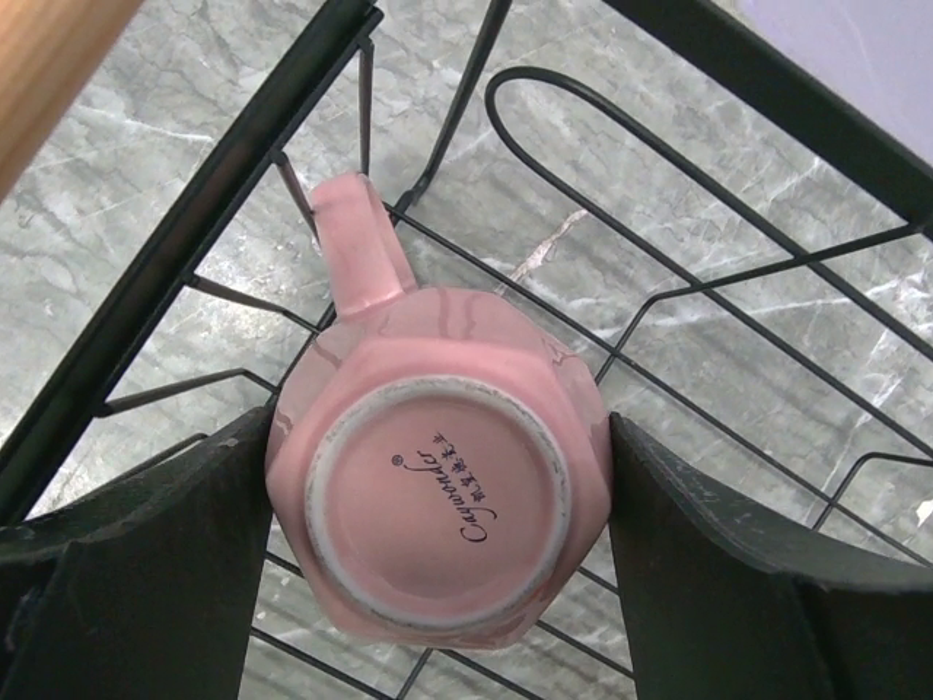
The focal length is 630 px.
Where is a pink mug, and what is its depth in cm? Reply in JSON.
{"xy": [438, 470], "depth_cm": 11.4}
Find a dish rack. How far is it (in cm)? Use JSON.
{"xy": [696, 29], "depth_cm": 12.9}
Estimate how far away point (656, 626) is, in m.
0.103
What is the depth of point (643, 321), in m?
0.274
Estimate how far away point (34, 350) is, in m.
0.231
